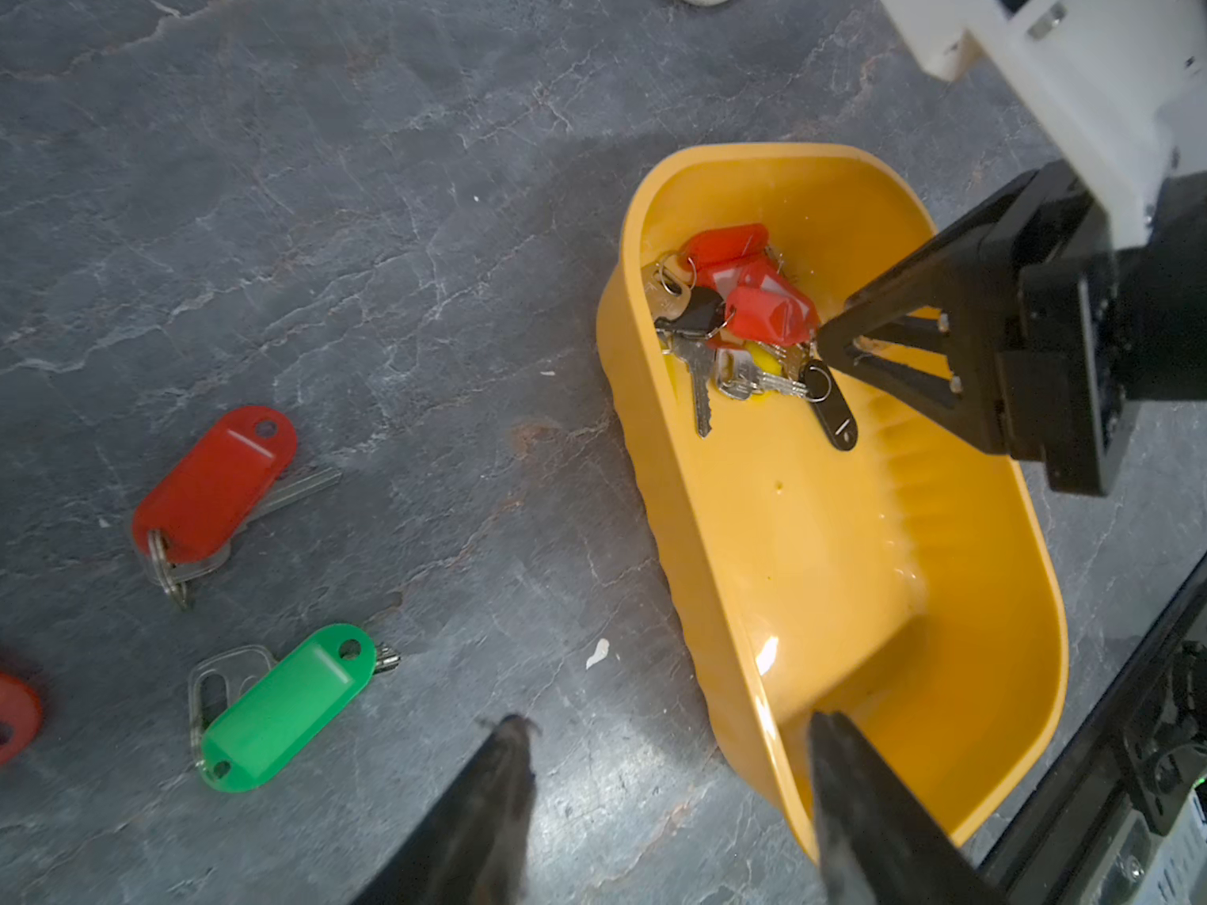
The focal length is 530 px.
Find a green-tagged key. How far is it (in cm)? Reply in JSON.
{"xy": [251, 741], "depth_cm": 15.1}
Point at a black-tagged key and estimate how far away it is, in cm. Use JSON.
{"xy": [827, 401], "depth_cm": 27.2}
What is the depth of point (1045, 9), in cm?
12.2
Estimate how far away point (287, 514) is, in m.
0.169
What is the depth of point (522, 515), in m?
0.202
